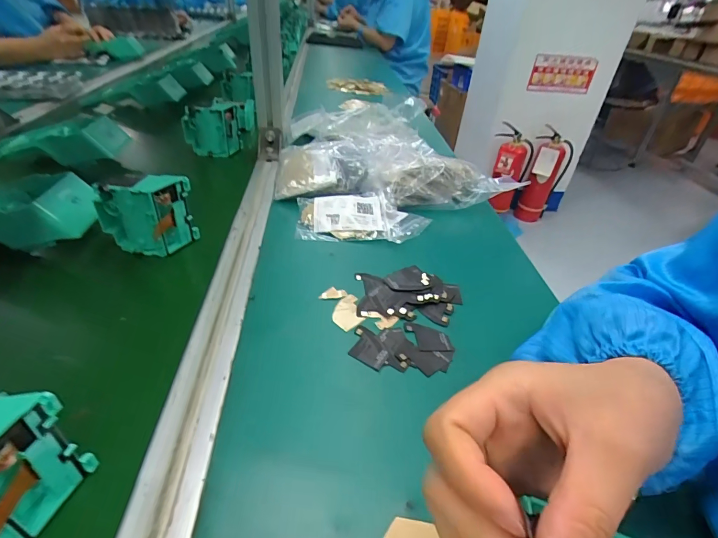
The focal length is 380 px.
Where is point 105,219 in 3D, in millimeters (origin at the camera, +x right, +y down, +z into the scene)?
(-250, -48, 377)

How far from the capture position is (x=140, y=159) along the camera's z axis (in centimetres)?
57.0

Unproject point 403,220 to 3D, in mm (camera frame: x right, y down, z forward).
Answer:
(53, -58, 460)

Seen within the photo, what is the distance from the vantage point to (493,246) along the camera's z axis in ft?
1.440

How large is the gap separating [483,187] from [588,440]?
0.410 metres

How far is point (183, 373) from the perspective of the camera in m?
0.279

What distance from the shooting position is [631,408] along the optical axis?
148 millimetres

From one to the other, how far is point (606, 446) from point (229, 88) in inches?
33.42

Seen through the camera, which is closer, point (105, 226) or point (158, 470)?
point (158, 470)

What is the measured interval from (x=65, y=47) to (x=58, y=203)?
0.901 meters

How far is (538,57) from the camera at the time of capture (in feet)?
5.611

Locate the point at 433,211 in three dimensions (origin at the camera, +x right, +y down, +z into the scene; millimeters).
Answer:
(98, -76, 504)

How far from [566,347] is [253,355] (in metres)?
0.222

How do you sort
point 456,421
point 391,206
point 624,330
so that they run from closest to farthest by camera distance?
point 456,421 < point 624,330 < point 391,206

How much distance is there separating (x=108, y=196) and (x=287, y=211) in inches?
7.31

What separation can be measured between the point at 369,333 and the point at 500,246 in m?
0.208

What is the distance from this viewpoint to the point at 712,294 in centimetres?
25.4

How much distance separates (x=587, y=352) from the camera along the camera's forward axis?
0.223m

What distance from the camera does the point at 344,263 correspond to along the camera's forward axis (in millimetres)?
398

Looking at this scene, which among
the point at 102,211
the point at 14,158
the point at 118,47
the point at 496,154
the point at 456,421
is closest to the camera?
the point at 456,421

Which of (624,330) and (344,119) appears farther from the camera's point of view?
(344,119)

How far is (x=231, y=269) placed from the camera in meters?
0.378

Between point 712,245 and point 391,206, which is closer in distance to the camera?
point 712,245
